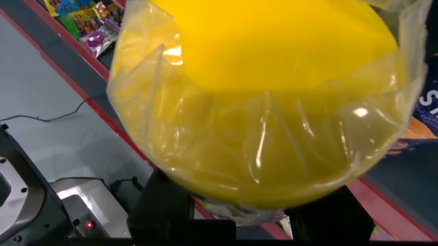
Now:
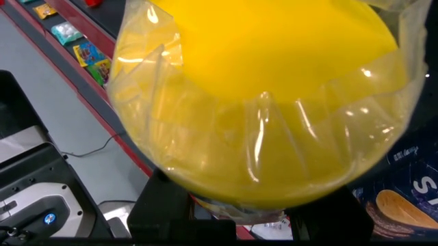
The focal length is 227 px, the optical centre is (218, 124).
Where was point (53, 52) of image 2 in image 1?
[6, 0]
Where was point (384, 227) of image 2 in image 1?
hidden
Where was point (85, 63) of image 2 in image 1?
[56, 13]
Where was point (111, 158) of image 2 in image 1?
[84, 123]
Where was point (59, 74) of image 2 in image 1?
[15, 28]
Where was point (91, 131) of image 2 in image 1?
[60, 94]
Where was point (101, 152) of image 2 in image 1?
[72, 116]
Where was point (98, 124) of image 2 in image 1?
[67, 87]
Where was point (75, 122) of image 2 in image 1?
[40, 84]
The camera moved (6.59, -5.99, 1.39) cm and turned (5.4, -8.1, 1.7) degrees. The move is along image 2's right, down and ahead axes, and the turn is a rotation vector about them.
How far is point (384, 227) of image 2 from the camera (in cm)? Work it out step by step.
Match in image 1: hidden, so can't triangulate
Depth ≈ 21.4 cm
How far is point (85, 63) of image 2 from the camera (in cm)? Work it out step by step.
Match in image 1: (56, 13)
Lens distortion: small
With the camera's turn undone = (56, 13) rotated by (-5.4, 8.1, -1.7) degrees = (103, 50)
Disparity in x = 103 - 85 = 18 px
Pixels from centre = 103 - 218 = -115 px
Depth = (focal length · move right - pixels from centre · move ahead) / disparity = (227 · 6.59 - (-115) · 1.39) / 18 = (1495.93 - (-159.85)) / 18 = 1655.78 / 18 = 92.0 cm
